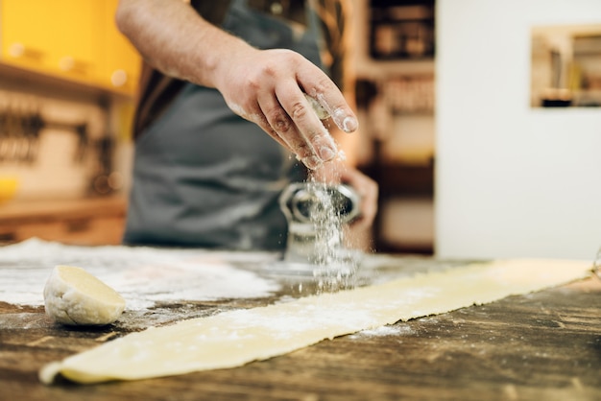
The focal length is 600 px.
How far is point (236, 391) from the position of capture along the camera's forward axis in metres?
0.50

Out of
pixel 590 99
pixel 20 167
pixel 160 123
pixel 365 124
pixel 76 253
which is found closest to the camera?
pixel 76 253

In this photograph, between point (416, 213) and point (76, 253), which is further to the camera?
point (416, 213)

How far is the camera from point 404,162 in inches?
161

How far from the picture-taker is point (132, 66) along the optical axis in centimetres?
325

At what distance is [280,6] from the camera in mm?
1631

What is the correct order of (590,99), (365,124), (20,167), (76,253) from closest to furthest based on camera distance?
(76,253) → (590,99) → (20,167) → (365,124)

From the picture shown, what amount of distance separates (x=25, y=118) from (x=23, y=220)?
0.80 metres

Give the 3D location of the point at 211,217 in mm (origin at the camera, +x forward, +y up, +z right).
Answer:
(1523, -43, -226)

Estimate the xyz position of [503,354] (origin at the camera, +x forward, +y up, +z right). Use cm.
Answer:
(62, -16, 21)

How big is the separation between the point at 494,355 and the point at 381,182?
3432mm

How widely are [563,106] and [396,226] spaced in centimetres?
208

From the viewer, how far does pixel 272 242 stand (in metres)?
1.59

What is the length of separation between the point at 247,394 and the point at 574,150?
81.1 inches

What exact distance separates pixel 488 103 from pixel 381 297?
165 centimetres

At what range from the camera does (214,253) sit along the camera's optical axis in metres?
1.34

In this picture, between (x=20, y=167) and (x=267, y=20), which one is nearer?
(x=267, y=20)

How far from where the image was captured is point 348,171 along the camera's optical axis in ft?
4.71

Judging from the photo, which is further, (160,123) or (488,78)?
(488,78)

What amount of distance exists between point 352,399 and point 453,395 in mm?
86

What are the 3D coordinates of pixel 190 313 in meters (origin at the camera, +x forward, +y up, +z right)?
(0.78, -0.15, -0.14)

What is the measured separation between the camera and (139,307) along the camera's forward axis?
0.81m

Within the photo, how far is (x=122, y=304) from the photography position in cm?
72
